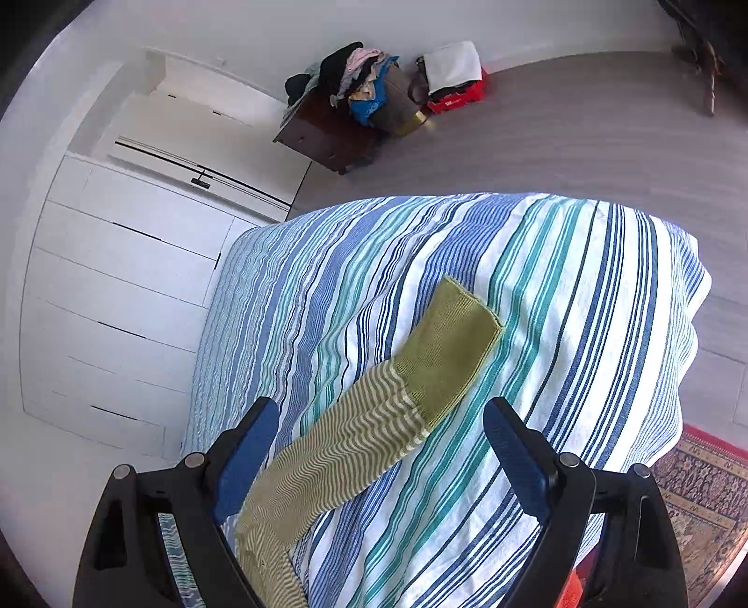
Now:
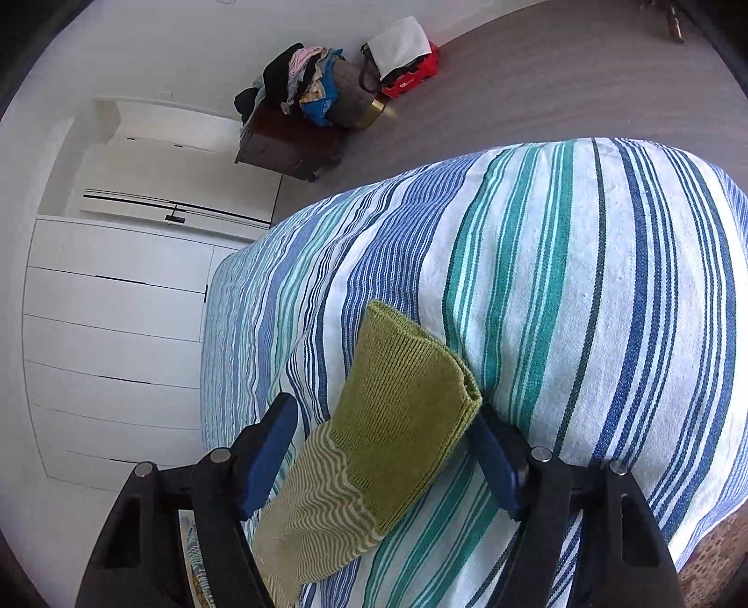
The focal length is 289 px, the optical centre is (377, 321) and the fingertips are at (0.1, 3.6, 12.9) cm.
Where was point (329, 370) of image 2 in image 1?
[399, 321]
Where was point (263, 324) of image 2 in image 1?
[319, 289]
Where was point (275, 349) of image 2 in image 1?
[334, 308]
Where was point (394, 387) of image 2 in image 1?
[452, 328]
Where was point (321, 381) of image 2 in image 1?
[390, 329]
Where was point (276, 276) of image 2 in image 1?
[337, 253]
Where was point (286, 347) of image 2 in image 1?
[350, 306]
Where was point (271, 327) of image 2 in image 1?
[330, 291]
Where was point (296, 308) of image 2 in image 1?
[367, 277]
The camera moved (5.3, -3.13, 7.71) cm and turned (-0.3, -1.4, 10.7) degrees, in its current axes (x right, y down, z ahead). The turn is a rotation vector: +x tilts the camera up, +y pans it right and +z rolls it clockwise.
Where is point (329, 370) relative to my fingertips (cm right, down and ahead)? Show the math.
Same point in image 1: (399, 321)
Lens distortion: small
Corrected for the turn = (399, 321) rotated by (0.3, 1.4, -10.7) degrees = (406, 315)
Disparity in x = 406 - 329 = 77 px
Pixels from centre = 406 - 377 = 29 px
Depth = (focal length * move right - pixels from centre * move ahead) / disparity = (289 * 5.3 - 29 * 7.71) / 77 = (1531.7 - 223.59) / 77 = 1308.11 / 77 = 17.0 cm
Right of the camera = (x - centre x) * depth / focal length = (329 - 377) * 17.0 / 289 = -2.8 cm
Down from the camera = (y - centre y) * depth / focal length = (370 - 321) * 17.0 / 289 = 2.9 cm
From the fingertips = (right, down, depth) - fingertips = (-2.8, 2.9, 17.0) - (0.1, 3.6, 12.9) = (-2.9, -0.7, 4.1) cm
Would closing now pinch that exact spot? no
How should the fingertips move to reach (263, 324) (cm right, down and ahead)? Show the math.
Same point in image 1: (319, 289)
Lens distortion: too large to triangulate
Estimated depth ~ 34.1 cm
Right of the camera ~ -14.3 cm
Down from the camera ~ 0.4 cm
From the fingertips = (right, down, depth) - fingertips = (-14.3, 0.4, 34.1) - (0.1, 3.6, 12.9) = (-14.4, -3.2, 21.2) cm
Would closing now pinch that exact spot? no
